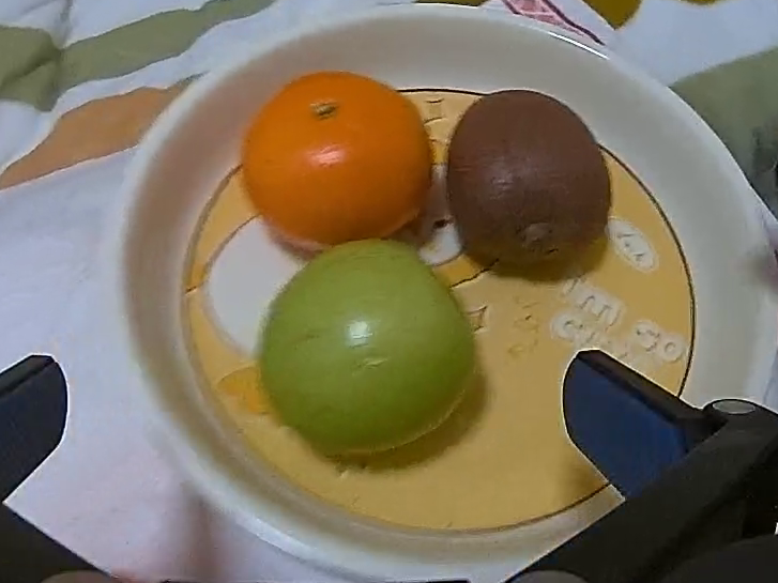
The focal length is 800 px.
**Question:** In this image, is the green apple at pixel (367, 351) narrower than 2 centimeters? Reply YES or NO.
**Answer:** NO

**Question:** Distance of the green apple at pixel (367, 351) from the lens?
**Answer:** 18.5 centimeters

